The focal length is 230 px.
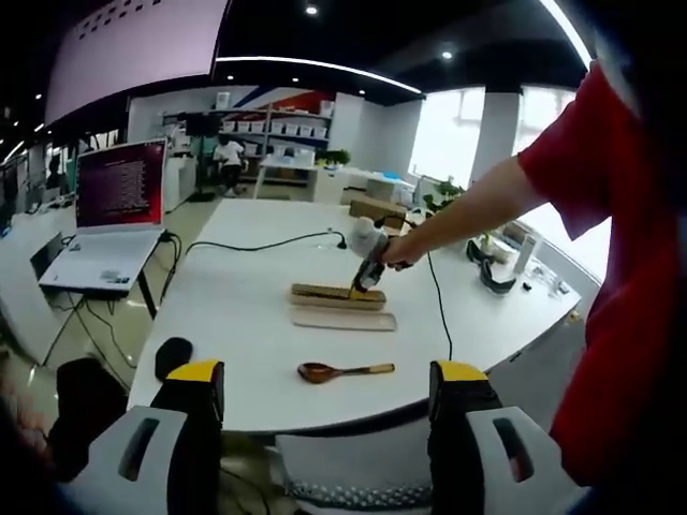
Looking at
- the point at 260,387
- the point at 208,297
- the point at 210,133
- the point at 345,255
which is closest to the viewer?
the point at 260,387

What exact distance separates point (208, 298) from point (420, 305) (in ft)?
1.791

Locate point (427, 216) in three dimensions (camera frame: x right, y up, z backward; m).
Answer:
(0.448, 0.220, -1.050)

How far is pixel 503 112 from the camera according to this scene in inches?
82.59

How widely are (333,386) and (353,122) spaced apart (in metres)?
6.364

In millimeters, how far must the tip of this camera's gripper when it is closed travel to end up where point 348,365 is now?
302

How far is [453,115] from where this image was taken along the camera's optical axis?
10.653ft

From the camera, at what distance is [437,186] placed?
1.115 m

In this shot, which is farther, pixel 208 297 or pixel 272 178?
pixel 272 178

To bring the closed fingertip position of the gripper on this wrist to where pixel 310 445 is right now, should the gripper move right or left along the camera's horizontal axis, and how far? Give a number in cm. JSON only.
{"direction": "left", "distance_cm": 3.5}

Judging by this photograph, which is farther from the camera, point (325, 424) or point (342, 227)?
point (342, 227)

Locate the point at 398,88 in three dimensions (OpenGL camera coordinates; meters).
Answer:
(1.518, 4.243, -4.276)

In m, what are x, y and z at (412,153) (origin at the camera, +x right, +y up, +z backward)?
(1.701, 2.403, -4.532)

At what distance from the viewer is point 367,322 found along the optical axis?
0.502 m

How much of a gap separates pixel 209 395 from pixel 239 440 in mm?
292

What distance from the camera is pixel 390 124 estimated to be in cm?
532.3

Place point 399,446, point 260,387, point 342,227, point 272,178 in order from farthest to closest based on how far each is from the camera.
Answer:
1. point 272,178
2. point 342,227
3. point 260,387
4. point 399,446

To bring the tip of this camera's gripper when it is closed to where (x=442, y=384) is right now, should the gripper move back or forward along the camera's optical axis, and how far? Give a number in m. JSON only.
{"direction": "back", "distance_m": 0.043}

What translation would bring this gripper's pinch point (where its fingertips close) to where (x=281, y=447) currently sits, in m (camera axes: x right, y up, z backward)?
(-0.074, -0.209, -0.104)

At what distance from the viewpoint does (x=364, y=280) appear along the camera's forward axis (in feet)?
1.592

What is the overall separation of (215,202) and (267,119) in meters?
2.837

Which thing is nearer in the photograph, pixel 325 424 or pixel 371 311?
pixel 325 424

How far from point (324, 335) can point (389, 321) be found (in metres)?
0.162

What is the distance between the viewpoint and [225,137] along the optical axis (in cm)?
464.6

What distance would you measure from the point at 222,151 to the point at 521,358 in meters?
5.073

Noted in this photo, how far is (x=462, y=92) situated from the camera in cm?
290.6

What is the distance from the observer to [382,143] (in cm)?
567.6
